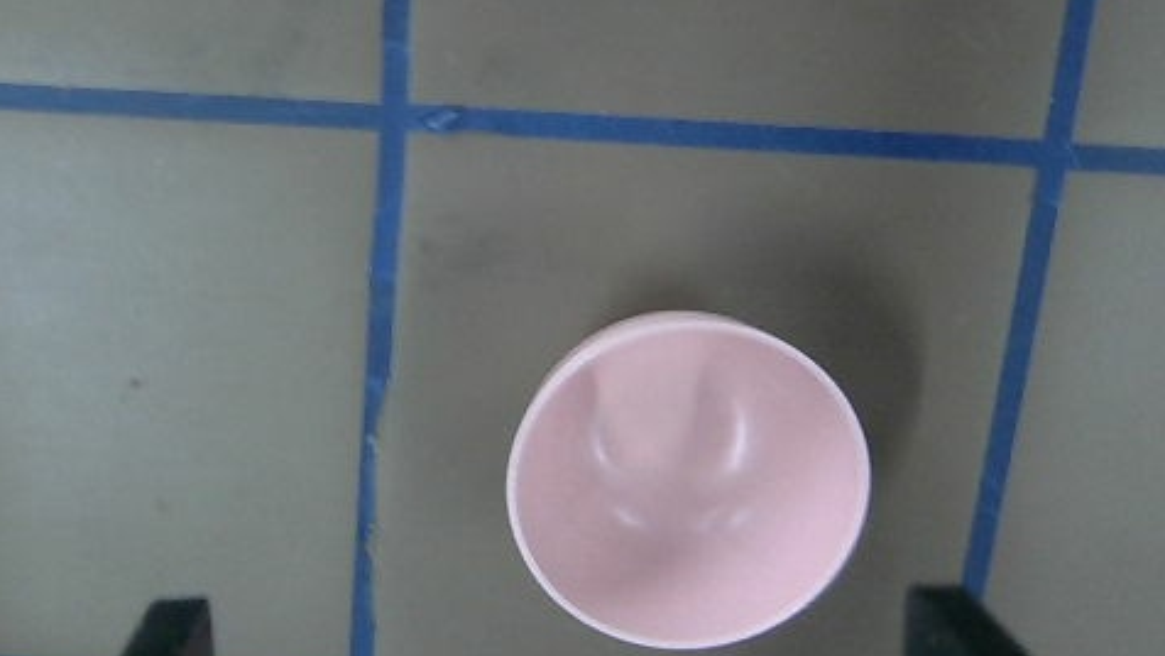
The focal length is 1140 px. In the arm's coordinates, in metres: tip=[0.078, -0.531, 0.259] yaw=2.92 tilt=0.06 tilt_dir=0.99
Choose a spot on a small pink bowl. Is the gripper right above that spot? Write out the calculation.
Small pink bowl: at (688, 476)
Where the gripper would land: (520, 255)
Error right in the picture ≈ 0.063 m
Error up in the picture ≈ -0.087 m
Picture right, in the arm's axes = (cos(yaw), sin(yaw)) = (cos(2.92), sin(2.92)) = (-0.976, 0.220)
Picture up, in the arm's axes = (-sin(yaw), cos(yaw)) = (-0.220, -0.976)
Move = error right * picture right + error up * picture up = 0.063 * (-0.976, 0.220) + (-0.087) * (-0.220, -0.976) = (-0.042, 0.099) m
New position = tip + move = (0.078, -0.531) + (-0.042, 0.099) = (0.036, -0.432) m
Distance to move = sqrt((-0.042)^2 + 0.099^2) = 0.108 m
Lined up (within 0.02 m)? 0.108 >= 0.02, so no
